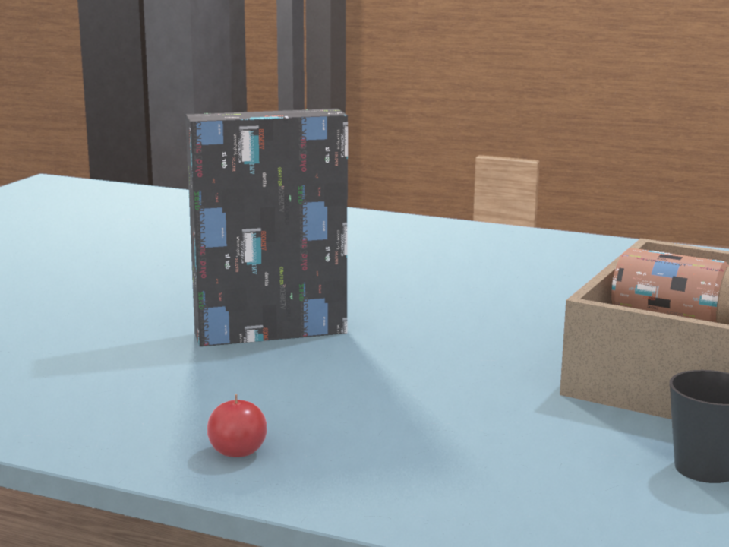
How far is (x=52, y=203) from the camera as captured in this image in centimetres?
219.8

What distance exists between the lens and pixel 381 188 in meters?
4.517

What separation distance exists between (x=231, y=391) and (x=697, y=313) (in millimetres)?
561

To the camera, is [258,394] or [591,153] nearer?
[258,394]

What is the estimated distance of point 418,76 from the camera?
4339 mm

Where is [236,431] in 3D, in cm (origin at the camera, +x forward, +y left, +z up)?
(115.8, 13.1, -16.2)

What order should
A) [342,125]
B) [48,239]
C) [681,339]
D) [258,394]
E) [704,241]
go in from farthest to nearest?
[704,241] > [48,239] > [342,125] > [258,394] > [681,339]

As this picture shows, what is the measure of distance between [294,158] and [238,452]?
433mm

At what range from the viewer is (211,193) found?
1428 mm

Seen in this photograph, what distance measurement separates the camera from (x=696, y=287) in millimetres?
1328

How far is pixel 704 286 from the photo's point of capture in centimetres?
132.4

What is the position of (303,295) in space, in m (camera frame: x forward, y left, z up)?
(1.503, 0.081, -0.030)

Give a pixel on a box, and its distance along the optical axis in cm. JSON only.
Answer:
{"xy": [268, 224], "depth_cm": 146.0}

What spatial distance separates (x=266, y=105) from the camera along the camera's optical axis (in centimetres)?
455.5

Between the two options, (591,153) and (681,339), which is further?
(591,153)

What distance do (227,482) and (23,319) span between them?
0.576 meters

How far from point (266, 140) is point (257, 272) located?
6.85 inches

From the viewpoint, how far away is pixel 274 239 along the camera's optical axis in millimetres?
1468
